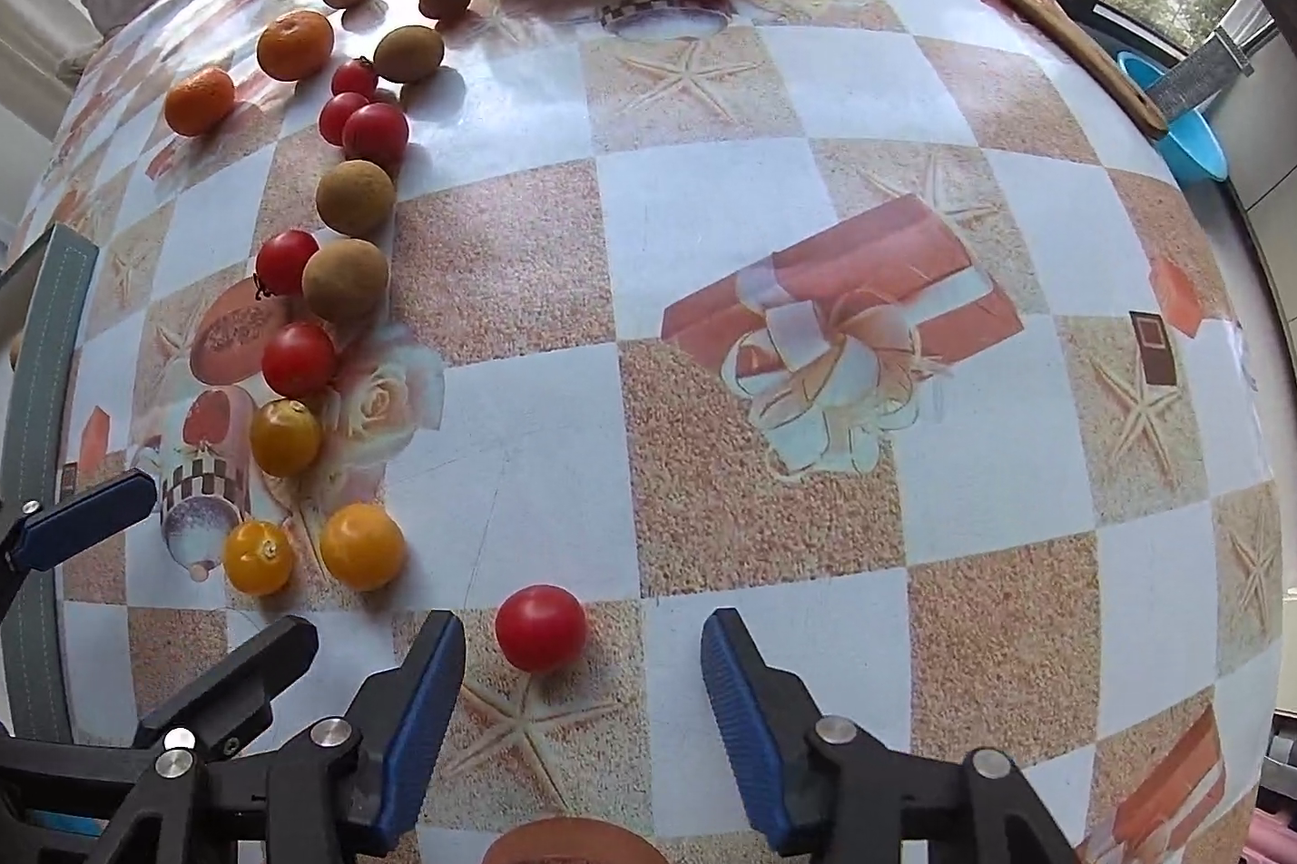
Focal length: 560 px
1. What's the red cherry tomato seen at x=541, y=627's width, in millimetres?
Approximately 21 millimeters.
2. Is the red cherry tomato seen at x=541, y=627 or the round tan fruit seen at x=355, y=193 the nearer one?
The red cherry tomato.
